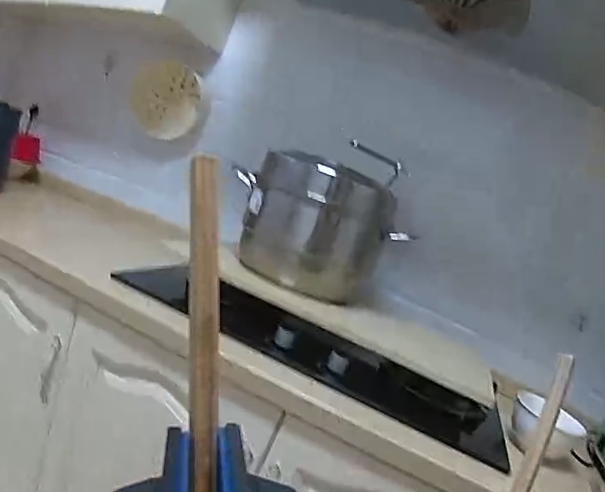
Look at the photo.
What is the distance between the camera and point (257, 143)? (in meters)
1.38

Looking at this photo, what's the depth of point (456, 108)? (in meters)
1.23

From the camera, how far is point (125, 117)? (in meters)
1.49

depth from camera for point (269, 50)
(in meters)
1.36

